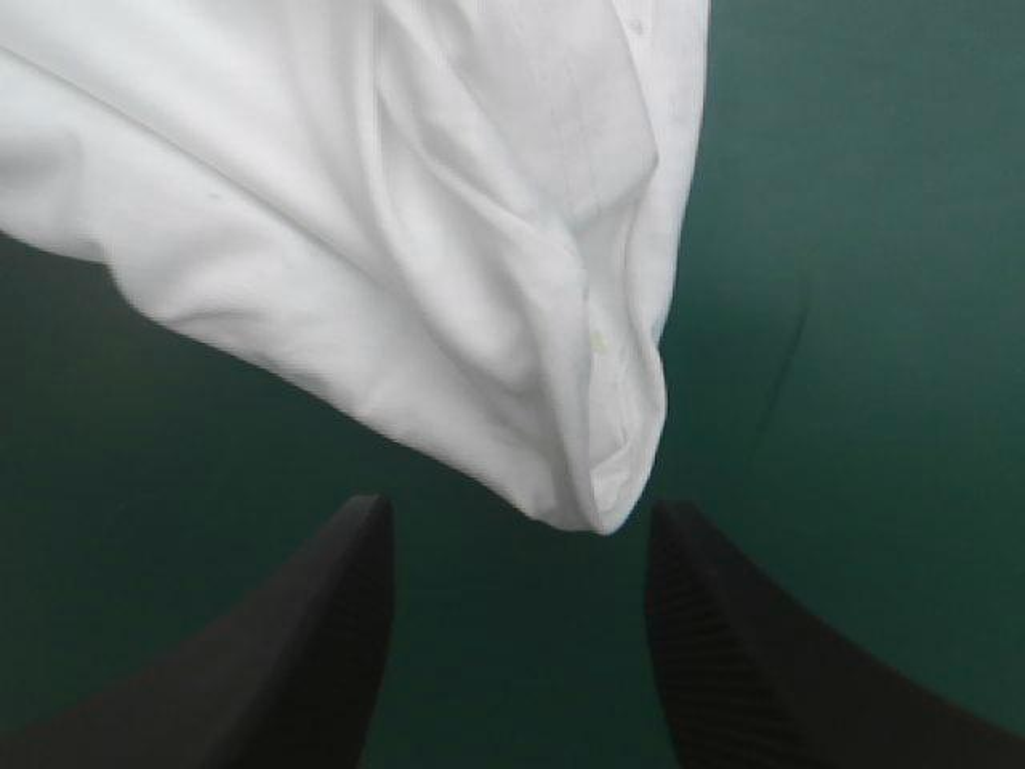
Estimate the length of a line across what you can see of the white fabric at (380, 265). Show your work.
True size: about 12.8 cm
Endpoints: (109, 265), (673, 265)
Apparent size = 673 - 109 = 564 px
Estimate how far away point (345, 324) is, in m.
0.185
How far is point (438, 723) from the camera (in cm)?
21.9
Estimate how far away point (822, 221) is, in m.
0.184
